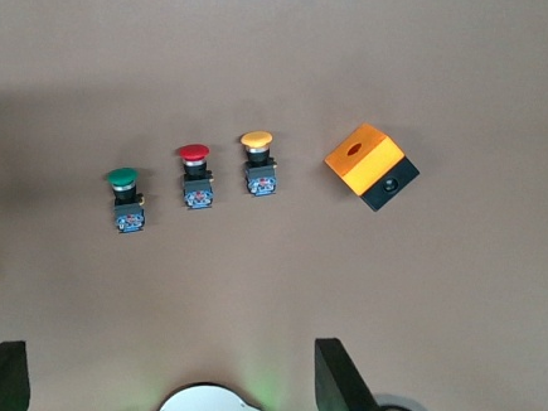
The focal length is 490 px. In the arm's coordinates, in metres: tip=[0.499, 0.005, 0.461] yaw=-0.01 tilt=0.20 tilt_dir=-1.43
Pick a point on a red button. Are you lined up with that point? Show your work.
Red button: pixel (195, 174)
Spot straight below the gripper: (179, 105)
Gap right in the image ≈ 0.018 m
Gap up in the image ≈ -0.083 m
Image right, in the arm's axes = (cos(yaw), sin(yaw)) = (cos(-0.01), sin(-0.01)) = (1.000, -0.010)
Image up, in the arm's axes = (-sin(yaw), cos(yaw)) = (0.010, 1.000)
Move = gap right × image right + gap up × image up = 0.018 × (1.000, -0.010) + (-0.083) × (0.010, 1.000) = (0.017, -0.083) m
Goal = tip + move = (0.499, 0.005) + (0.017, -0.083) = (0.516, -0.078) m
Length of the move = √(0.017² + (-0.083)²) = 0.085 m
Lined up (within 0.02 m)? 0.085 ≥ 0.02, so no
